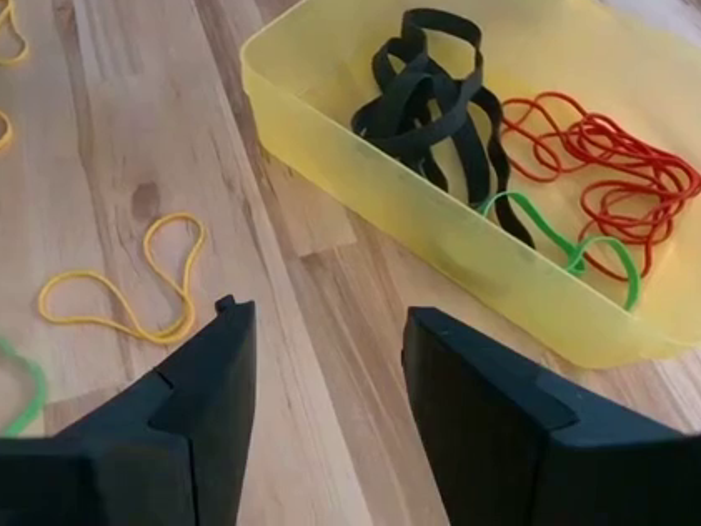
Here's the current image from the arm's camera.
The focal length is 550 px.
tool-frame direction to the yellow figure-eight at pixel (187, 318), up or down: Down
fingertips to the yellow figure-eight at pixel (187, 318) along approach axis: 15.1 cm
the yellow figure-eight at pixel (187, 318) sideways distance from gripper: Left 6.1 cm
